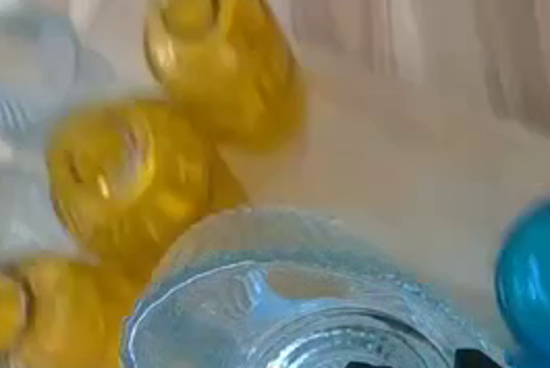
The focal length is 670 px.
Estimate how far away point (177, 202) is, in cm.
27.2
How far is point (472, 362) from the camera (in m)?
0.099
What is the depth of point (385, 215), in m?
0.343
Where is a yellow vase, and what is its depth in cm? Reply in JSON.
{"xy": [223, 61], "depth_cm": 27.8}
